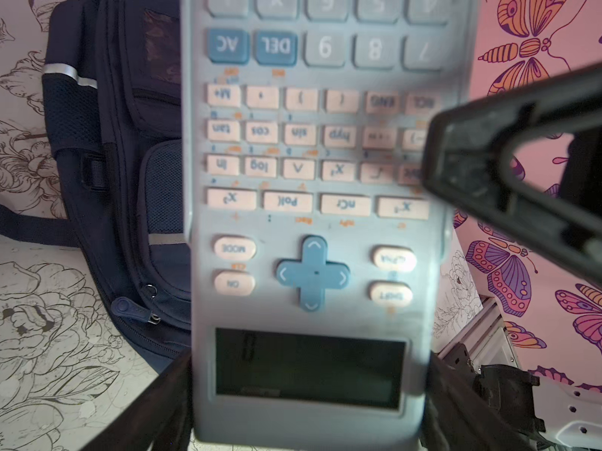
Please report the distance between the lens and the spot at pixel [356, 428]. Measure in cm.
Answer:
About 8.3 cm.
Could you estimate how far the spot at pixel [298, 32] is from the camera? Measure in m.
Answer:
About 0.068 m.
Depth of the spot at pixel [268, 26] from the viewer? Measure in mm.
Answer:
About 69 mm.
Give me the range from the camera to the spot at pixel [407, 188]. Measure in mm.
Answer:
About 72 mm.
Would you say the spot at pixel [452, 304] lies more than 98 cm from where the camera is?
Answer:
Nope.
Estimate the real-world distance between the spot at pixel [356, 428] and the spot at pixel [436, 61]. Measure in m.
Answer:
About 0.107 m.
